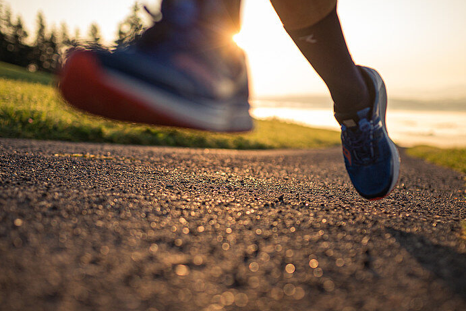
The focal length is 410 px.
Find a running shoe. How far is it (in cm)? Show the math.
Position in the image: (167, 72)
Edge pixels: (59, 86), (246, 62)
Apparent size = √((246 - 59)² + (86 - 62)²) = 189 px
Actual size ≈ 26.1 cm
Depth = focal length × actual size / apparent size = 410 × 26.1 / 189 = 56.6 cm
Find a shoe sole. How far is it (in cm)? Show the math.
Position in the image: (140, 100)
Edge pixels: (62, 77), (250, 128)
Apparent size = √((250 - 62)² + (128 - 77)²) = 195 px
Actual size ≈ 26.8 cm
Depth = focal length × actual size / apparent size = 410 × 26.8 / 195 = 56.3 cm
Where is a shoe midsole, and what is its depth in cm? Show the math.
Position in the image: (182, 105)
Edge pixels: (106, 81), (250, 126)
Apparent size = √((250 - 106)² + (126 - 81)²) = 151 px
Actual size ≈ 21.1 cm
Depth = focal length × actual size / apparent size = 410 × 21.1 / 151 = 57.3 cm
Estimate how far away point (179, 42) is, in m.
0.569
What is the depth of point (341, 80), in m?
0.771
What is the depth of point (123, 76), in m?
0.553
